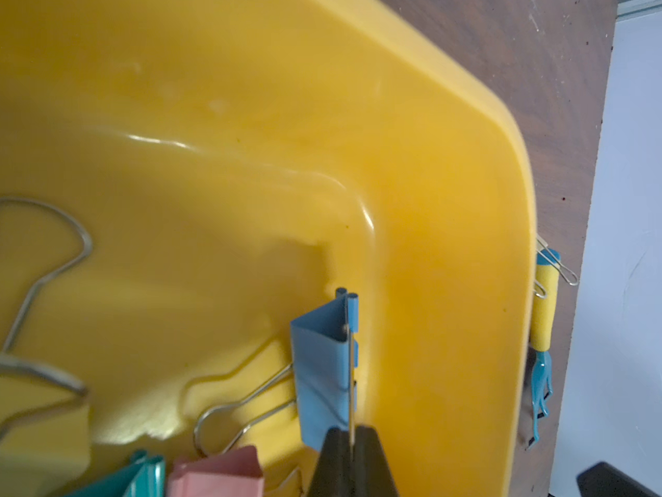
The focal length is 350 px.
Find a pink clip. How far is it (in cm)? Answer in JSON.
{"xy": [216, 487], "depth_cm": 9.6}
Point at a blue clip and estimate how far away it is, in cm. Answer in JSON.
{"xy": [320, 357], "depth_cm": 10.9}
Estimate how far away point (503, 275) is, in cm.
12.1
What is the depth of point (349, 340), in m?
0.104
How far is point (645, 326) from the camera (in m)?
0.467
